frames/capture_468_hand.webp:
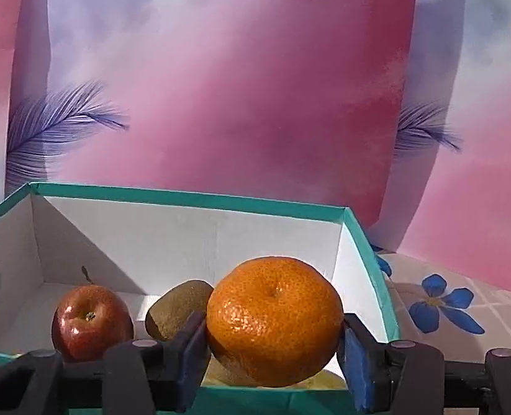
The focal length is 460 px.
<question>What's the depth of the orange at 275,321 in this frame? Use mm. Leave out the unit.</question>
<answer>118</answer>
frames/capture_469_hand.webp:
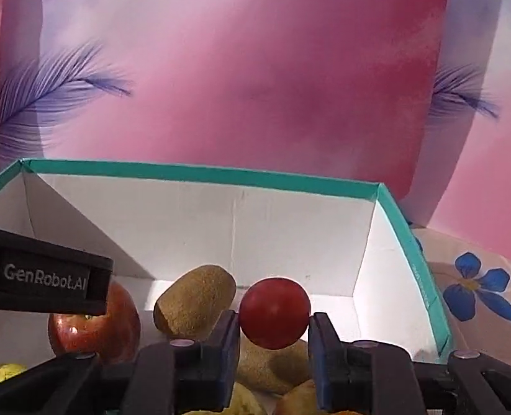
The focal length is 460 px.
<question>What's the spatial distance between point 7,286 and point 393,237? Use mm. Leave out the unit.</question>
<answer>246</answer>
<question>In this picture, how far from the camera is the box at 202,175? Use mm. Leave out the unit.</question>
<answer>334</answer>
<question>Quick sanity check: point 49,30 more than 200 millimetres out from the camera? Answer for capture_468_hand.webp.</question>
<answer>yes</answer>
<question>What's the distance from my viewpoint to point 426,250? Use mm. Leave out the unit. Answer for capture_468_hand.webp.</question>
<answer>513</answer>
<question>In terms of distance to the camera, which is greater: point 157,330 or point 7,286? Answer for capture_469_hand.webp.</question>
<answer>point 157,330</answer>
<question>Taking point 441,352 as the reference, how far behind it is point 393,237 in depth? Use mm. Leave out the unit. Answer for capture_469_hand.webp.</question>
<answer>100</answer>
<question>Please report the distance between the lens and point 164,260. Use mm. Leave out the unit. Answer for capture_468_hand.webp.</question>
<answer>405</answer>
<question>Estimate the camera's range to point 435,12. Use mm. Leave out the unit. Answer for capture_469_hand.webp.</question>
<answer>350</answer>
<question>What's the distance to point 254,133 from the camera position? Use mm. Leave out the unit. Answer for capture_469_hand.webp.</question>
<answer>382</answer>
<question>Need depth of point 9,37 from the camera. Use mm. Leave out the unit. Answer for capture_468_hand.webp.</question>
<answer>377</answer>
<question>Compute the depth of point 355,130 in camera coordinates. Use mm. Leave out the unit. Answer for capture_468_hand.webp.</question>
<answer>437</answer>
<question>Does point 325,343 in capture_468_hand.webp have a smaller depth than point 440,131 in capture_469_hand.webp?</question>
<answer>yes</answer>
